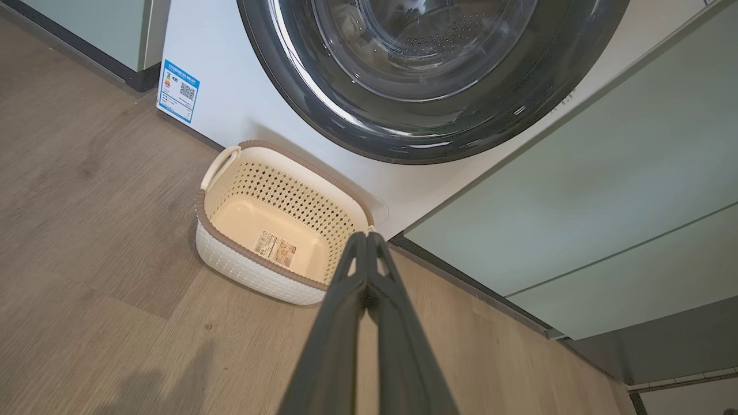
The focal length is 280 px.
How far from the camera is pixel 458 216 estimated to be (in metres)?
0.627

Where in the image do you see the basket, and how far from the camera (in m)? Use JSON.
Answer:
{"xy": [248, 276], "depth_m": 0.434}

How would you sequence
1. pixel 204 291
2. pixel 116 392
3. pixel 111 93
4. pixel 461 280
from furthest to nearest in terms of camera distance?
pixel 461 280 → pixel 111 93 → pixel 204 291 → pixel 116 392

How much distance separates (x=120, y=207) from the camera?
0.439 meters

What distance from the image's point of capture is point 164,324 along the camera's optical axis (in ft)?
1.288

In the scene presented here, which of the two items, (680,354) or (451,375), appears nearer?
(451,375)

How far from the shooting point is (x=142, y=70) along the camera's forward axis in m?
0.491

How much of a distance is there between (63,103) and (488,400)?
1.077 m

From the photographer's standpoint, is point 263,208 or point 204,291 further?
point 263,208

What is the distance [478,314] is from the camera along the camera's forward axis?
2.809 feet

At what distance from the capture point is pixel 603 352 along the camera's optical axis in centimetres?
100.2

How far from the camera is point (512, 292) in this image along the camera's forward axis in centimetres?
81.2

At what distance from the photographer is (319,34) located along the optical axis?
41.2 cm

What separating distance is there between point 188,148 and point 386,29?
443mm

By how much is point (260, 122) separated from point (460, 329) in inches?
27.79

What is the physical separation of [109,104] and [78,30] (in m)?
0.127

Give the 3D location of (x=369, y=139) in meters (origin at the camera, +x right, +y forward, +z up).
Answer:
(0.001, 0.466, 0.098)

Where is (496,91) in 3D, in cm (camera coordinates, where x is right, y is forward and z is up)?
(18.1, 40.3, 15.3)
